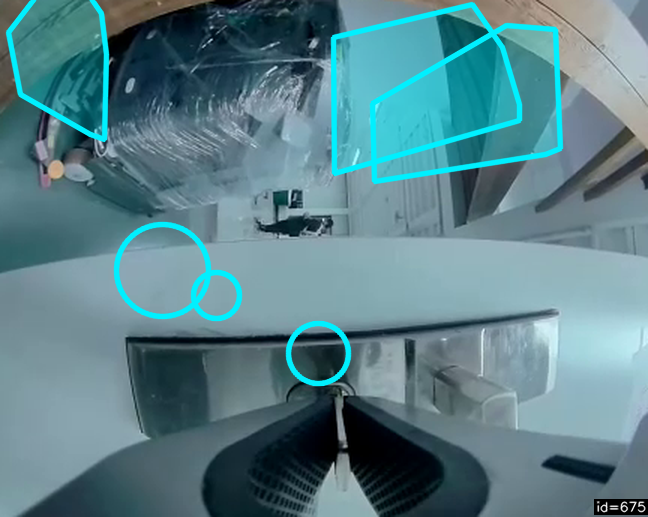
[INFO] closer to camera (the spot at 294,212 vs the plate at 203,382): The plate at 203,382
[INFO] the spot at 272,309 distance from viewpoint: 0.14 m
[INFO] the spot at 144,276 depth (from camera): 0.14 m
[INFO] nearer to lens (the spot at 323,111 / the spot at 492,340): The spot at 492,340
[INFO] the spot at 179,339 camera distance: 0.13 m
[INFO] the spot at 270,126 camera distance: 0.66 m
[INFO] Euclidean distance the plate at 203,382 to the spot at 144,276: 0.08 m
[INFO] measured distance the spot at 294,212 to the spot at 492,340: 4.35 m
